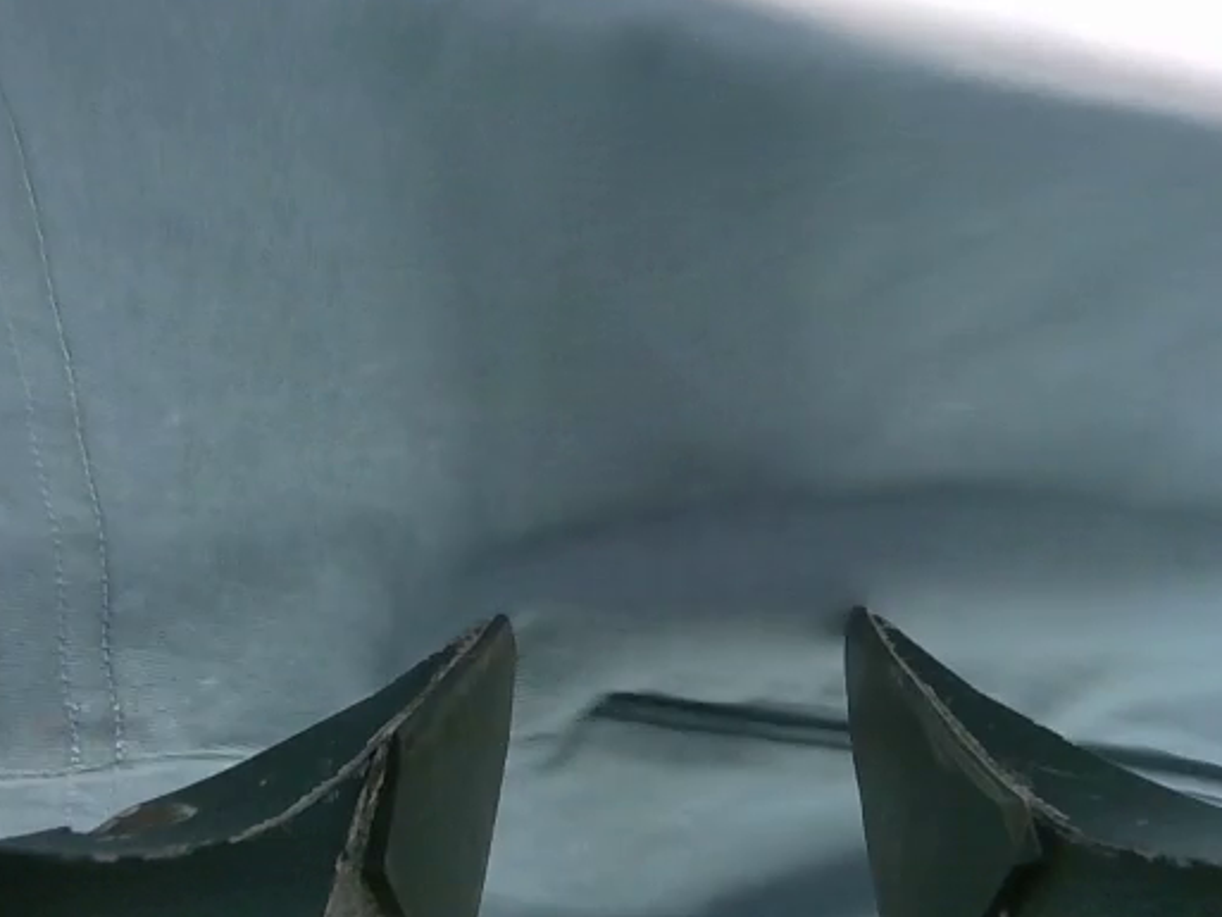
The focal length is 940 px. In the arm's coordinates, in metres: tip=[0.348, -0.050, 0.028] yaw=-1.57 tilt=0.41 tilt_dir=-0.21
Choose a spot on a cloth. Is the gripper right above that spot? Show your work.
Cloth: pixel (377, 296)
Going straight down, the gripper lands at: (668, 597)
Gap right in the image ≈ -0.042 m
Gap up in the image ≈ 0.053 m
Image right, in the arm's axes = (cos(yaw), sin(yaw)) = (cos(-1.57), sin(-1.57)) = (0.001, -1.000)
Image up, in the arm's axes = (-sin(yaw), cos(yaw)) = (1.000, 0.001)
Move = gap right × image right + gap up × image up = -0.042 × (0.001, -1.000) + 0.053 × (1.000, 0.001) = (0.053, 0.042) m
Goal = tip + move = (0.348, -0.050) + (0.053, 0.042) = (0.401, -0.008) m
Distance to move = √(0.053² + 0.042²) = 0.068 m
Lined up (within 0.02 m)? 0.068 ≥ 0.02, so no
